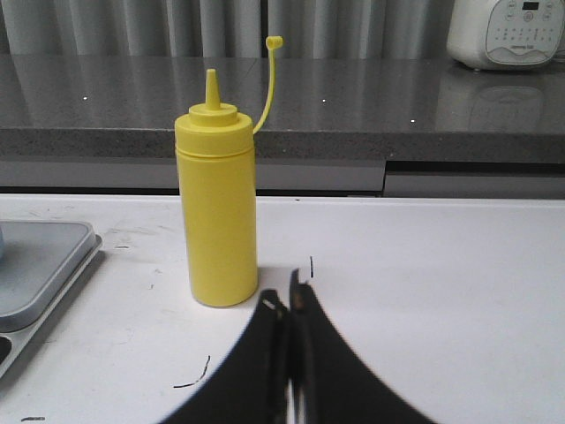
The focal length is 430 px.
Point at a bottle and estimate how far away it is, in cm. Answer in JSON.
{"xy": [217, 212], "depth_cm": 34.5}
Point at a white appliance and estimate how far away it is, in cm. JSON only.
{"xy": [508, 31], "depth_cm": 83.1}
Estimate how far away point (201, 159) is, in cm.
32.5
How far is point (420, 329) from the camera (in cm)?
36.8
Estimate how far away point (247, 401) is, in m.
0.07
